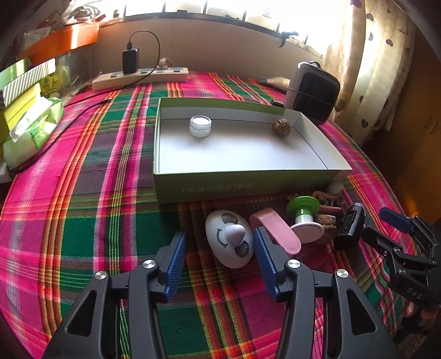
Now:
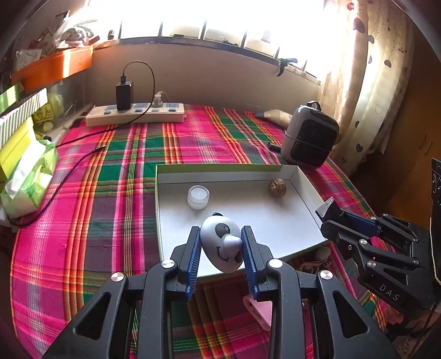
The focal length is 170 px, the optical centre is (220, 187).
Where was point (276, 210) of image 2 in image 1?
[280, 145]
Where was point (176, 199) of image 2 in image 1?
[178, 129]
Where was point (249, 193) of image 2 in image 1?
[252, 130]
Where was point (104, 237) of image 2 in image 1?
[100, 162]
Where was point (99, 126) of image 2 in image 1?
[105, 89]
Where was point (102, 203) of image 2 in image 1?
[103, 137]
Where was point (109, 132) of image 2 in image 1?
[114, 91]
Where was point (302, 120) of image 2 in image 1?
[302, 73]
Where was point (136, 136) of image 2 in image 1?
[142, 91]
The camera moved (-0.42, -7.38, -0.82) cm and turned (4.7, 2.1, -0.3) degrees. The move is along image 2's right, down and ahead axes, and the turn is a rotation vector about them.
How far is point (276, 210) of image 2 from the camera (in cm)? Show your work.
In image 1: (280, 145)
Lens distortion: too large to triangulate
Depth ≈ 24.8 cm
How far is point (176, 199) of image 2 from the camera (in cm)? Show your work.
In image 1: (178, 129)
Lens distortion: small
Corrected for the turn = (178, 129) rotated by (-4.7, -2.1, 0.3) degrees = (173, 143)
Disparity in y = 143 − 199 = -56 px
Pixels from centre = 143 − 187 = -44 px
Depth = (focal length × move down − pixels from centre × move ahead) / disparity = (170 × (-7.38) − (-44) × (-0.82)) / (-56) = (-1254.6 − 36.08) / (-56) = -1290.68 / (-56) = 23.0 cm
